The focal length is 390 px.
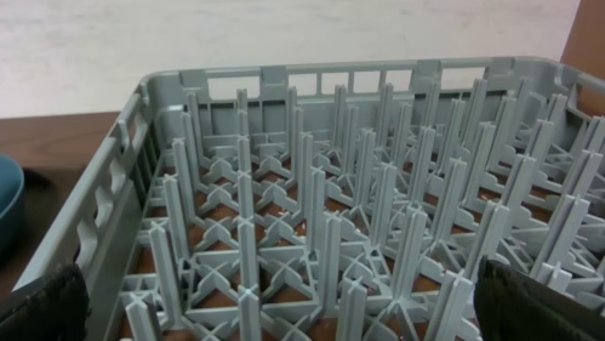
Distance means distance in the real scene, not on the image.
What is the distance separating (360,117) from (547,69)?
22.3 centimetres

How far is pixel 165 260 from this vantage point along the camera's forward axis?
0.238 meters

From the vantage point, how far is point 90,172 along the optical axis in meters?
0.258

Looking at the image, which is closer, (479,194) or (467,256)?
(467,256)

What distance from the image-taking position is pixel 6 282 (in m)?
0.305

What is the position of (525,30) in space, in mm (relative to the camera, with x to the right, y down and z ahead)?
(334, -210, 605)

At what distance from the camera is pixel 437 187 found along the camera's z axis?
1.299 feet

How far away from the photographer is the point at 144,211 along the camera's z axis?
0.355 meters

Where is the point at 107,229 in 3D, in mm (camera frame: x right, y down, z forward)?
(-140, 43, 273)

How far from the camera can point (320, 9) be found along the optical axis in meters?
0.540

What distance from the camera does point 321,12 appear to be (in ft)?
1.777

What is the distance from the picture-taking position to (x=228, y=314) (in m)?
0.265

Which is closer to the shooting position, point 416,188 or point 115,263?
point 115,263

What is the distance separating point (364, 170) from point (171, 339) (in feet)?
0.699

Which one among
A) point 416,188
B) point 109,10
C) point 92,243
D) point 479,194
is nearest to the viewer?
point 92,243

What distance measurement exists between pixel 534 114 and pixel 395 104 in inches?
6.72

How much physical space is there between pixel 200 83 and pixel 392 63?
8.71 inches

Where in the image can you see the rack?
(374, 181)
